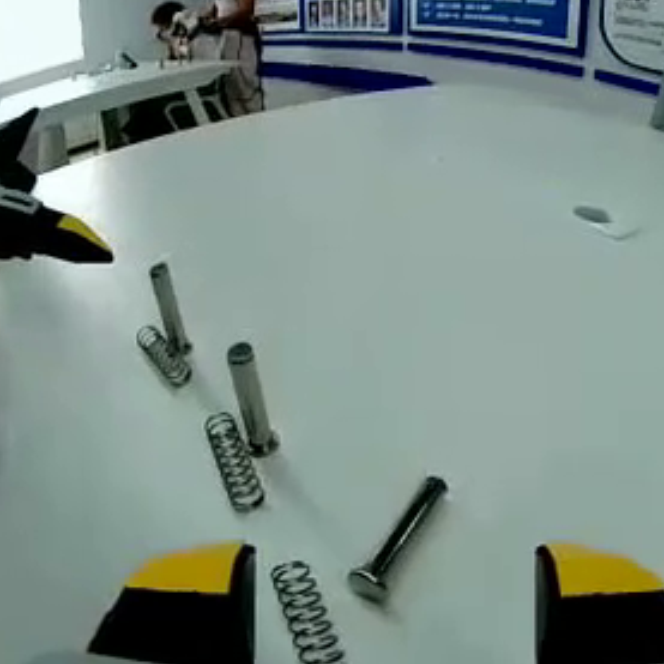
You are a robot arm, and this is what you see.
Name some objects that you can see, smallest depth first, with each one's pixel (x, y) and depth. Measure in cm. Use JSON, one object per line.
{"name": "metal pin", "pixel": [370, 581], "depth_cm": 16.1}
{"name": "metal spring", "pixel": [238, 473], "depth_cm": 21.2}
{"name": "metal pin", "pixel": [262, 439], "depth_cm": 22.4}
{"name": "metal spring", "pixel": [173, 367], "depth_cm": 27.2}
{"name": "metal pin", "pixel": [176, 336], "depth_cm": 28.3}
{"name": "white plastic object", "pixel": [600, 219], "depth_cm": 46.9}
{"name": "grey chair", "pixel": [51, 142], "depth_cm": 175.2}

